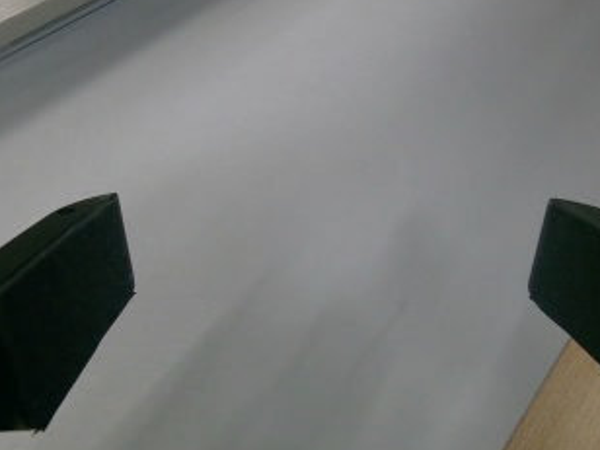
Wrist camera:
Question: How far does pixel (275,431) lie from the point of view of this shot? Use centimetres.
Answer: Roughly 11.6 cm

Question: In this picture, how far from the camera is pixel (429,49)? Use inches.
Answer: Roughly 7.7 in

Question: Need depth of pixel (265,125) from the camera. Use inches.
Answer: Roughly 6.8 in

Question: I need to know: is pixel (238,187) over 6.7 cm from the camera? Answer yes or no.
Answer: Yes

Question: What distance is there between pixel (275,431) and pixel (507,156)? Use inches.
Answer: Roughly 5.2 in

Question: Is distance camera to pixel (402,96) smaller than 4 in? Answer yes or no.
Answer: No

